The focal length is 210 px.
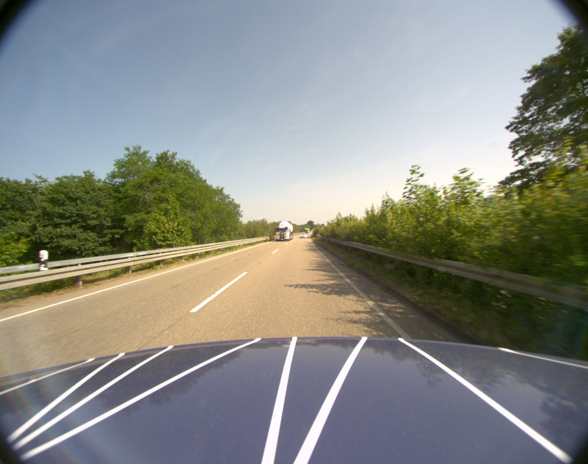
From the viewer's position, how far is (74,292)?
22.3 feet

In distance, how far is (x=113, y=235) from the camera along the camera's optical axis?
79.4 ft

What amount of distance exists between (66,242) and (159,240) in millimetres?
15125

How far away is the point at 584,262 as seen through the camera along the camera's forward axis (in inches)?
84.6

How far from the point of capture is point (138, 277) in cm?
939

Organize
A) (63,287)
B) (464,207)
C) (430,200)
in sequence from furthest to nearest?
(63,287)
(430,200)
(464,207)

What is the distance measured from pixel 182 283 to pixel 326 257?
8.50 metres

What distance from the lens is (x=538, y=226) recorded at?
2592mm

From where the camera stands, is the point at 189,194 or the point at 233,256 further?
the point at 189,194

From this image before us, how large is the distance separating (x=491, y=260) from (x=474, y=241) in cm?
41

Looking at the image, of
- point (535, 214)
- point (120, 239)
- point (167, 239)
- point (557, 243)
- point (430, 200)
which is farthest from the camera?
point (120, 239)

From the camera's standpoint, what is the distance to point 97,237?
23594mm

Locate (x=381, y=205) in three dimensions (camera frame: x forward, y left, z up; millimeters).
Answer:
(7306, -3072, 1025)

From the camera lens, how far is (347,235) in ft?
43.3

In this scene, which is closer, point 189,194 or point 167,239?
point 167,239

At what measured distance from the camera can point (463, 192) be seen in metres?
4.46

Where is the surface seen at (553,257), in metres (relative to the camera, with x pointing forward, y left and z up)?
(2.49, -3.12, -0.28)

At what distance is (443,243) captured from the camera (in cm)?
429

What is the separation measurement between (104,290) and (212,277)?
327 centimetres

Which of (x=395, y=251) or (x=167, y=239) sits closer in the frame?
(x=395, y=251)

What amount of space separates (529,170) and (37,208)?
5037 centimetres

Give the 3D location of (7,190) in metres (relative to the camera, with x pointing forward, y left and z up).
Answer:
(26.90, 37.53, 5.67)

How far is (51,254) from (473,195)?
38172 mm
